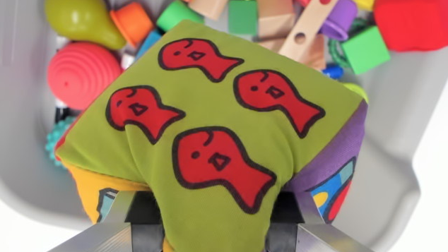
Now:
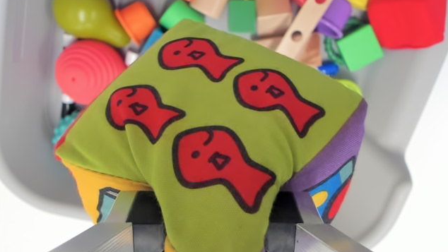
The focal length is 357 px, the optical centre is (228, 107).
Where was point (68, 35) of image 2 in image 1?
[61, 37]
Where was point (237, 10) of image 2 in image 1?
[237, 11]
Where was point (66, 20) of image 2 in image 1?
[58, 22]
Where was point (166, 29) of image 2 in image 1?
[164, 31]
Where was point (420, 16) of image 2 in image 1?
[430, 17]
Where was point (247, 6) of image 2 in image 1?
[248, 6]
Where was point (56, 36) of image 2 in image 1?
[48, 38]
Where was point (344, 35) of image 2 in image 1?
[349, 37]
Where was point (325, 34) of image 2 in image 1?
[329, 36]
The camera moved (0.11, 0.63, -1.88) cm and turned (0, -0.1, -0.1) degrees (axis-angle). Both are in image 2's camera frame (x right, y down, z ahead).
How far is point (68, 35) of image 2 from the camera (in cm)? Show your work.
In image 1: (61, 37)
Lens distortion: small
Without the rotation = (61, 37) rotated by (0, 0.1, 0.1) degrees = (62, 37)
Disparity in x = 62 - 68 = -6 px, too small to triangulate
Depth by eye ≈ 46.6 cm
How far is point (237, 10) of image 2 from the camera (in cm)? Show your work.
In image 1: (237, 11)
Lens distortion: small
Without the rotation = (237, 11) rotated by (0, 0.1, 0.1) degrees = (238, 11)
Disparity in x = 238 - 237 = 1 px, too small to triangulate
Depth by eye ≈ 44.7 cm
